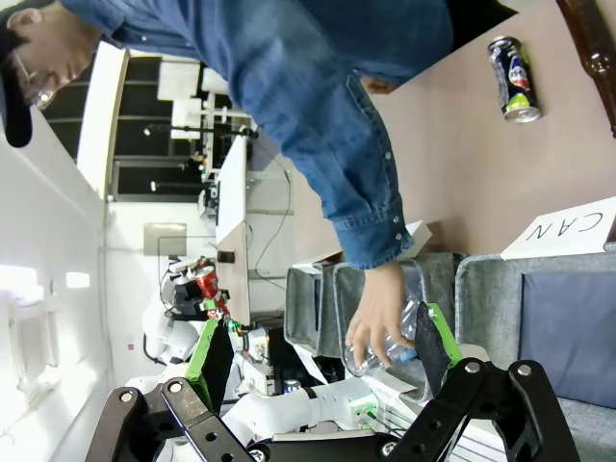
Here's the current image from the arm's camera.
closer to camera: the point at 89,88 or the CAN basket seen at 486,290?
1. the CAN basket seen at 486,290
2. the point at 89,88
1
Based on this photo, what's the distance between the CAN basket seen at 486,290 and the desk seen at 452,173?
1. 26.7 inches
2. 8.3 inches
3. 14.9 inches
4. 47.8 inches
2
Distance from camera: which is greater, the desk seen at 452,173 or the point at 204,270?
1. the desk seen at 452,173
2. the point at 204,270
2
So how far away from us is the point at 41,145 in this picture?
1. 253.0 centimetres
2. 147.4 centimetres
1
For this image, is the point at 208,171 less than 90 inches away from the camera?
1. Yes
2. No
2
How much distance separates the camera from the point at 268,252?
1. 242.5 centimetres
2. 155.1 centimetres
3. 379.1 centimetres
1
